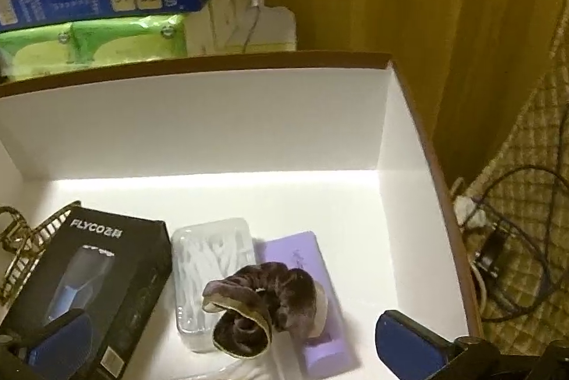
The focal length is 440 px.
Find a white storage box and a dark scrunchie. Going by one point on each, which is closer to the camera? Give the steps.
White storage box: at (288, 143), depth: about 34.1 cm
Dark scrunchie: at (259, 301), depth: about 21.3 cm
Comparison: 21.3 < 34.1
Closer to the camera: dark scrunchie
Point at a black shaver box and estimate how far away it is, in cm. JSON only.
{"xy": [100, 324], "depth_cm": 24.7}
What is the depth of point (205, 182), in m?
0.371
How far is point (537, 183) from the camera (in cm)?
53.8
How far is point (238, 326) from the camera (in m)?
0.221
